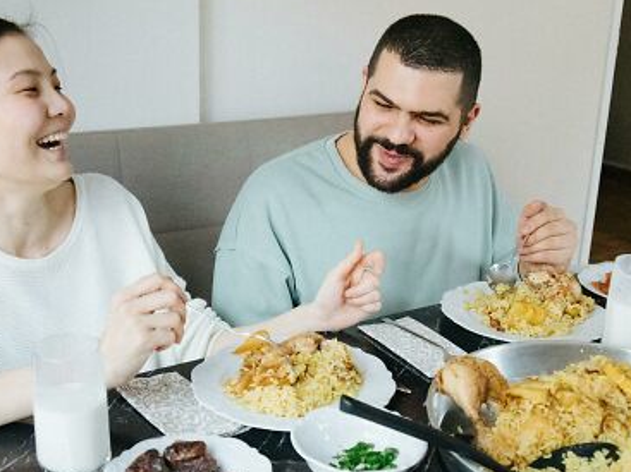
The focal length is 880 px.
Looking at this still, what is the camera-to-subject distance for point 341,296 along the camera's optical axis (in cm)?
150

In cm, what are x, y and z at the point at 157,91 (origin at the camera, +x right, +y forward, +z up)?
(-46, 257, 42)

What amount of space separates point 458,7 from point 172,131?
4.49ft

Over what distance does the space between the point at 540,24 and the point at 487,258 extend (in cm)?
169

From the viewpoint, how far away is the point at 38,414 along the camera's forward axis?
3.44 ft

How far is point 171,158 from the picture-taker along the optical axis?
2413 mm

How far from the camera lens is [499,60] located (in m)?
3.47

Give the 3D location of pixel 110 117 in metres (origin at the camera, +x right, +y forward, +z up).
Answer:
(-0.59, 2.52, 0.34)

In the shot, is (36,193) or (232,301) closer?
(36,193)

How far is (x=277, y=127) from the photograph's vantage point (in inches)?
104

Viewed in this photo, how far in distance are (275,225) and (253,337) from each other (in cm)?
65

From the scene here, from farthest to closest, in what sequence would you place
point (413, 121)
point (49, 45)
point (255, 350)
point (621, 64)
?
point (621, 64) → point (49, 45) → point (413, 121) → point (255, 350)

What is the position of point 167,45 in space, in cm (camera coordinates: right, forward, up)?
(-43, 256, 55)

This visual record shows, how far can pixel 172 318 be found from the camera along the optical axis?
1.23 m

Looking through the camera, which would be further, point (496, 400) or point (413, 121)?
point (413, 121)

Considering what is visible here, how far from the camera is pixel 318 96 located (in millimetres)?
3013

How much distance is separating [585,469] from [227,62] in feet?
6.65

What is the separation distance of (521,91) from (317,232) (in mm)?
1852

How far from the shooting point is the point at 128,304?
1216mm

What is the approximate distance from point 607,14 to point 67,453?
332 centimetres

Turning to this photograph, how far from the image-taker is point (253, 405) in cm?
124

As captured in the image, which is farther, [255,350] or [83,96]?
[83,96]

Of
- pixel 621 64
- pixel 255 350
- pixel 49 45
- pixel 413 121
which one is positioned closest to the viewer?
pixel 255 350
